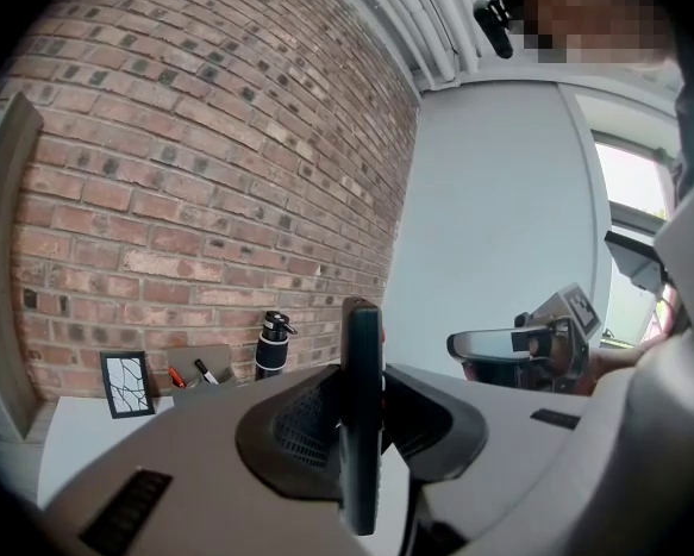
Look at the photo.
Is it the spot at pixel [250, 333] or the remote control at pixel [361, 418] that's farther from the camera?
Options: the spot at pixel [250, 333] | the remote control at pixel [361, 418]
the spot at pixel [250, 333]
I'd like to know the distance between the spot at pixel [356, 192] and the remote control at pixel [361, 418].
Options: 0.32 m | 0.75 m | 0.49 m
0.75 m
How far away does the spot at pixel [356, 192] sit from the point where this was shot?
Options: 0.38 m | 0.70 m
0.70 m
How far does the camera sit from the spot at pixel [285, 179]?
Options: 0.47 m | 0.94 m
0.47 m
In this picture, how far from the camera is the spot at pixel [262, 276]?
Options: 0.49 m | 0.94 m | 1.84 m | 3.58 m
0.49 m
